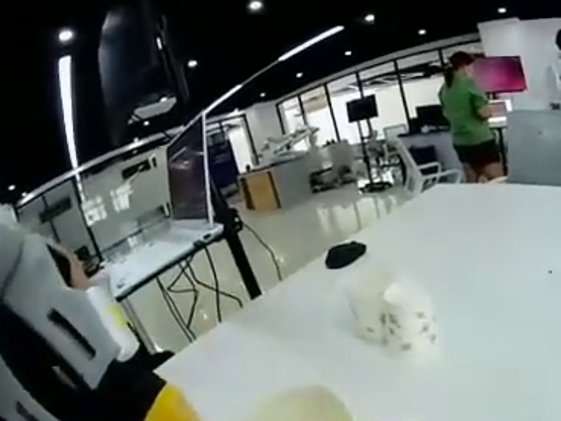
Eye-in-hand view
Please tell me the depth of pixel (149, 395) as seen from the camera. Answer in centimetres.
10 cm
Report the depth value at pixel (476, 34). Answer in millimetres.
4088 mm
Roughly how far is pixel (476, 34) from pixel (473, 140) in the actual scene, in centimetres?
376 cm
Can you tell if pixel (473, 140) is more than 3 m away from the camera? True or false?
false
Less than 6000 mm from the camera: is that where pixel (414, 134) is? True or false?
true
